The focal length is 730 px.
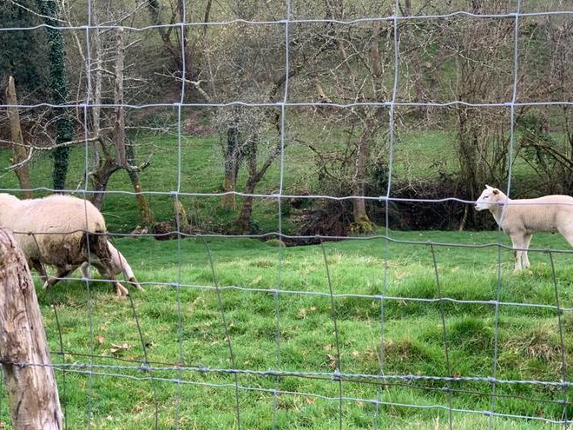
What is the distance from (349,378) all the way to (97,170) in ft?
54.2

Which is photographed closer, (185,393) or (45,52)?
(185,393)

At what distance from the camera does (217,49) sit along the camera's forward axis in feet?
64.9

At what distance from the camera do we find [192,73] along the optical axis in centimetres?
2499

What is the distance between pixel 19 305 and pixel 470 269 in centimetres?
673

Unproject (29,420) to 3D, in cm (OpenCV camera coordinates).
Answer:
(-99, 79, 282)

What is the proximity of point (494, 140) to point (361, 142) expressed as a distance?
12.4 feet

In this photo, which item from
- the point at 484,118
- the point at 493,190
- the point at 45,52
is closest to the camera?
the point at 493,190

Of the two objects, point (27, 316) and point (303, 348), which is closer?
point (27, 316)

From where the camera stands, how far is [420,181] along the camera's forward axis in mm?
18793

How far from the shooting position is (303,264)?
30.0 ft

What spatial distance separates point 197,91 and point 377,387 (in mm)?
21096

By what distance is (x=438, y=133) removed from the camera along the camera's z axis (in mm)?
19979

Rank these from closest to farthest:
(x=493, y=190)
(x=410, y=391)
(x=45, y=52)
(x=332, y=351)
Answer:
1. (x=410, y=391)
2. (x=332, y=351)
3. (x=493, y=190)
4. (x=45, y=52)

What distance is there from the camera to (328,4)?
1753 cm

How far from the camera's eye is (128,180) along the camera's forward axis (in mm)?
24772

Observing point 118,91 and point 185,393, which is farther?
point 118,91

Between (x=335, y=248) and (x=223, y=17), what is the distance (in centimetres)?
1050

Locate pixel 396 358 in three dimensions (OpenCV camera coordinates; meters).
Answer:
(0.80, 1.04, 5.32)

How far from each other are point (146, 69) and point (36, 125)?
667cm

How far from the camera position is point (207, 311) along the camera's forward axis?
6.73m

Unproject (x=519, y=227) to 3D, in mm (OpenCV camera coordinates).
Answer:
(3294, 172, 10324)

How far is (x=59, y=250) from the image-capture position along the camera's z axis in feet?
25.7
